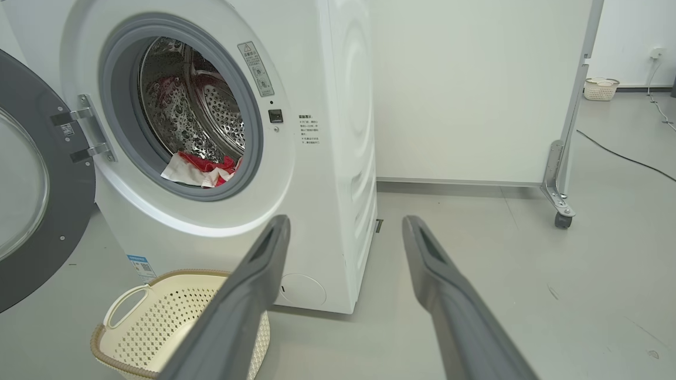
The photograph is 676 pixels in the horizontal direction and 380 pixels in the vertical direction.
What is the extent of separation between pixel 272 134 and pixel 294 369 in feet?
1.49

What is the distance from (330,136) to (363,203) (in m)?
0.28

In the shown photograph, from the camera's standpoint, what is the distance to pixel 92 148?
1.828 feet

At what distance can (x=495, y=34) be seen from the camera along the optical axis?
0.86 m

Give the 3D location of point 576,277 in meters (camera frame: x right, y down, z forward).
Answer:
(0.609, 0.222, 0.714)

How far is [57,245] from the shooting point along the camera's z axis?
1.616 ft

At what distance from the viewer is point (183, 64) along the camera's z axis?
737 mm

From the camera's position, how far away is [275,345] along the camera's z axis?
60.2 cm

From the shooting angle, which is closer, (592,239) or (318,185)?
(318,185)

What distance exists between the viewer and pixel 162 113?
2.213 ft

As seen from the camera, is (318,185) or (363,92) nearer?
(318,185)

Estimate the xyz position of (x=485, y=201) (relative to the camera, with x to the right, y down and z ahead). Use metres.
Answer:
(0.562, 0.043, 1.108)

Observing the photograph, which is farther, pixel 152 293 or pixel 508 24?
pixel 508 24

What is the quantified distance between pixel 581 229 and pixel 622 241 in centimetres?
10.6

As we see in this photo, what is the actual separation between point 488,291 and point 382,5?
841mm

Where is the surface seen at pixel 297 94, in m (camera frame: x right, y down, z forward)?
(-0.059, -0.137, 0.434)

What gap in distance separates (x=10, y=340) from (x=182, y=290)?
51.8cm

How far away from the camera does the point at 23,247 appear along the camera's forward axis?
1.450 feet

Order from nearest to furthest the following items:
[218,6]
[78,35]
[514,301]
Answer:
1. [218,6]
2. [78,35]
3. [514,301]

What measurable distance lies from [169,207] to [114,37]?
318 mm

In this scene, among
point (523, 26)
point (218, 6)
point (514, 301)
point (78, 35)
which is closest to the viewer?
point (218, 6)

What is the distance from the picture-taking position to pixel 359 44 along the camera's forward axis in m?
0.61

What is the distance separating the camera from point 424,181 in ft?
3.66
